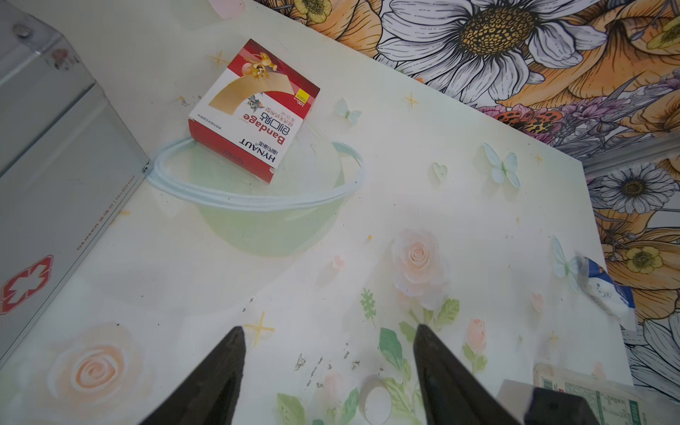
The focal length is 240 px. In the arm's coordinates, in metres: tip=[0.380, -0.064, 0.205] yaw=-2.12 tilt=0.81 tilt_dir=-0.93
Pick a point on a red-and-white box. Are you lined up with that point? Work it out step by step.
Red-and-white box: pixel (246, 118)
Going straight down, the gripper lands at: (269, 297)
Offset right in the image: about -0.042 m
Offset up in the image: about 0.184 m
Image right, in the arm's axes = (cos(yaw), sin(yaw)) = (cos(-2.12), sin(-2.12)) = (-0.522, -0.853)
Image up, in the arm's axes = (-sin(yaw), cos(yaw)) = (0.853, -0.522)
Move = offset right * image right + offset up * image up = -0.042 * (-0.522, -0.853) + 0.184 * (0.853, -0.522) = (0.179, -0.060) m
Target = tip + move = (0.380, -0.064) + (0.179, -0.060) = (0.559, -0.124) m
Distance to move = sqrt(0.179^2 + (-0.060)^2) = 0.189 m
Lined up (within 0.02 m)? 0.189 >= 0.02, so no
